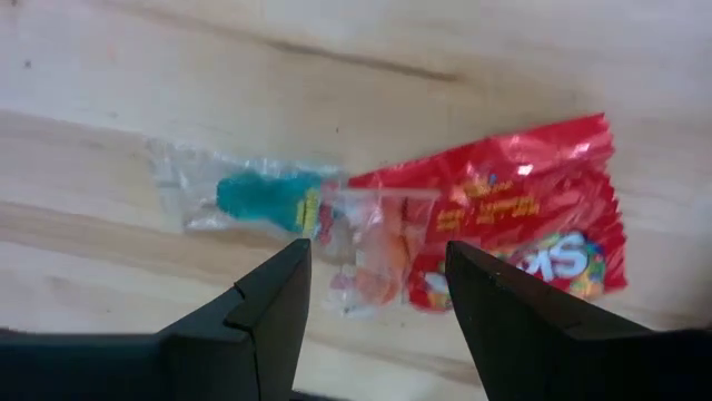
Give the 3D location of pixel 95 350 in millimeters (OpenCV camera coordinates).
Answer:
(-24, 14, 33)

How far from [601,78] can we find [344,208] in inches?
3.49

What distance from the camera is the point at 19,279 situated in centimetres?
18.7

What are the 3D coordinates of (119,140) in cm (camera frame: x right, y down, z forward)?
(-8.8, -2.2, 13.5)

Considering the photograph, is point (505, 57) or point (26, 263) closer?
point (505, 57)

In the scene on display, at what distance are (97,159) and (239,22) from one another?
8.3 centimetres

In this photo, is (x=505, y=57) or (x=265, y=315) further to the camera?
(x=505, y=57)

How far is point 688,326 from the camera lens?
5.56 inches

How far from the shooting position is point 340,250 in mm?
145

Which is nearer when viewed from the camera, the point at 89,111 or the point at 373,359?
the point at 89,111

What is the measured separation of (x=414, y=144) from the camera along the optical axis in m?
0.120

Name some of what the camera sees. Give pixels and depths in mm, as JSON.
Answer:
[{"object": "red packet", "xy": [523, 241], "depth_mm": 118}]

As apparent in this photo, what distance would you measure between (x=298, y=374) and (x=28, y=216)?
15.0 centimetres

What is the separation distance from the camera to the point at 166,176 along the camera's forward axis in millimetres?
140

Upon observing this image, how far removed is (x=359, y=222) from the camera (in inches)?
5.24

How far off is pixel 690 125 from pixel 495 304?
0.277ft

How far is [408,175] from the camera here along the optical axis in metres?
0.123

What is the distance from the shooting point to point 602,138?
0.107 meters
